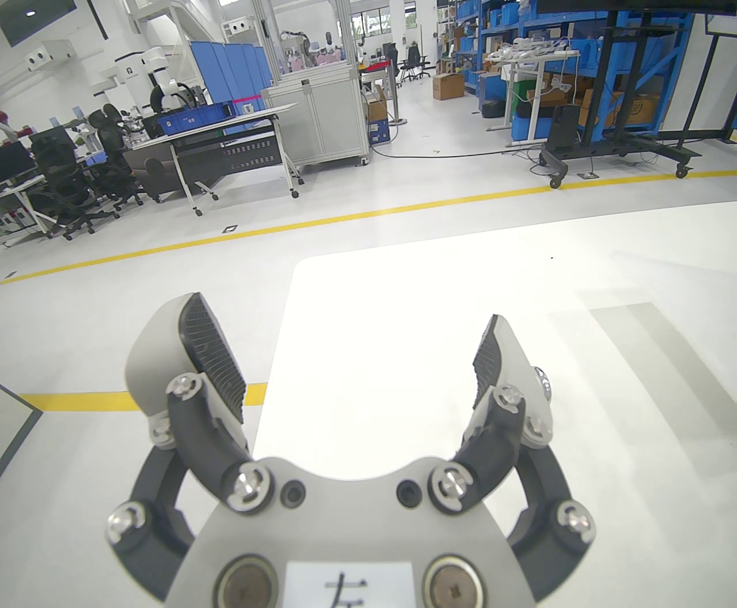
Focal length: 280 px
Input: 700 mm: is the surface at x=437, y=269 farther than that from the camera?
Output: no
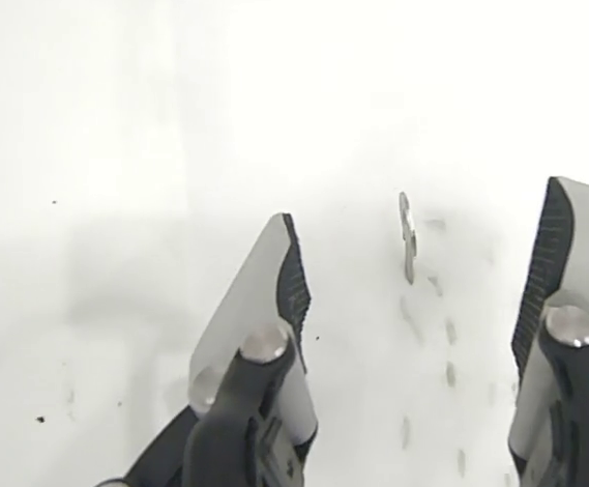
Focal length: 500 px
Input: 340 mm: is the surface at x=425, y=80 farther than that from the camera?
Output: no
